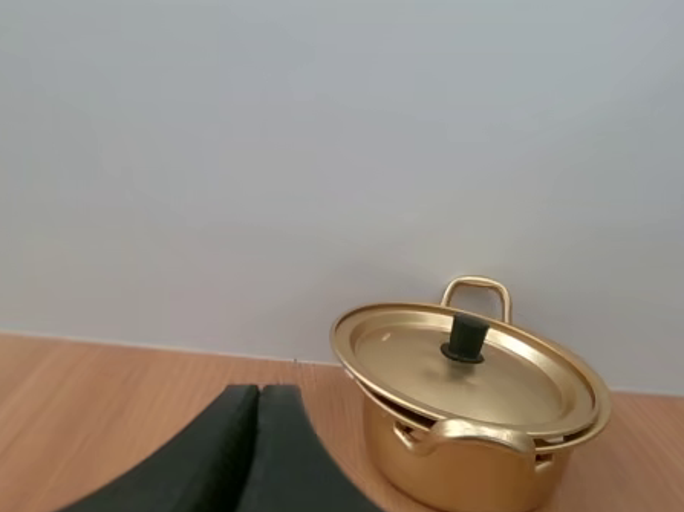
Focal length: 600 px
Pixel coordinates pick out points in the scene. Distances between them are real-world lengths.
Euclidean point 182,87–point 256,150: 68 mm
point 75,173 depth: 448 mm
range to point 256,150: 442 mm
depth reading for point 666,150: 443 mm
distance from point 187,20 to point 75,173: 144 mm
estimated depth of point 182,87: 426 mm
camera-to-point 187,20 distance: 409 mm
